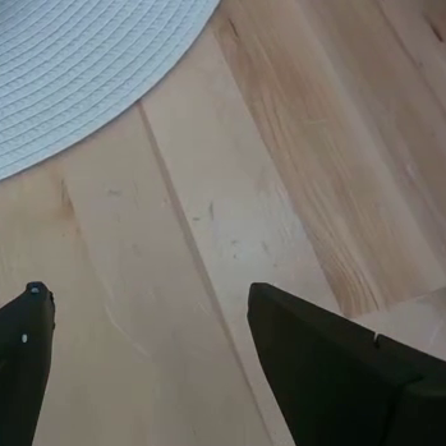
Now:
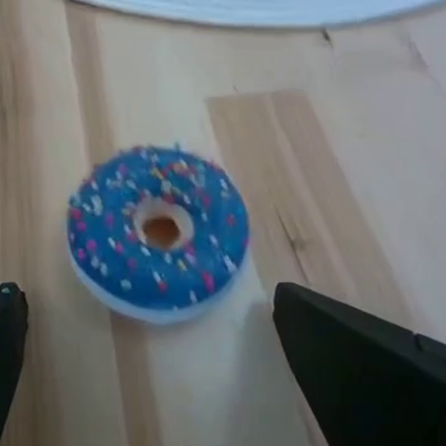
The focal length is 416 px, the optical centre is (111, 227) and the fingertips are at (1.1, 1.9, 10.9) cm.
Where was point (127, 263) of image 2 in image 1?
out of view
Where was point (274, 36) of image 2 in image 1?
out of view
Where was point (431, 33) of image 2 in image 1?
[82, 170]
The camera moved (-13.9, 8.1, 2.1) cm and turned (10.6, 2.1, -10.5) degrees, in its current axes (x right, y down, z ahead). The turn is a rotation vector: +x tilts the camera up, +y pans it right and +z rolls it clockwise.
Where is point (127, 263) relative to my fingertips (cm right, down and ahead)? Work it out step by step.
Match in image 1: out of view, so can't triangulate
Estimated depth ≈ 9.2 cm
Right of the camera = (x - centre x) × depth / focal length = (127 - 111) × 9.2 / 416 = 0.4 cm
Down from the camera = (y - centre y) × depth / focal length = (263 - 227) × 9.2 / 416 = 0.8 cm
From the fingertips = (right, down, depth) - fingertips = (0.4, 0.8, 9.2) - (1.1, 1.9, 10.9) = (-0.7, -1.1, -1.7) cm
Between the fingers? maybe
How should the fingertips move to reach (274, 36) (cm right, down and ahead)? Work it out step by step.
Match in image 1: out of view, so can't triangulate
Estimated depth ≈ 15.4 cm
Right of the camera = (x - centre x) × depth / focal length = (274 - 111) × 15.4 / 416 = 6.0 cm
Down from the camera = (y - centre y) × depth / focal length = (36 - 227) × 15.4 / 416 = -7.1 cm
From the fingertips = (right, down, depth) - fingertips = (6.0, -7.1, 15.4) - (1.1, 1.9, 10.9) = (4.9, -9.0, 4.5) cm
Between the fingers? no
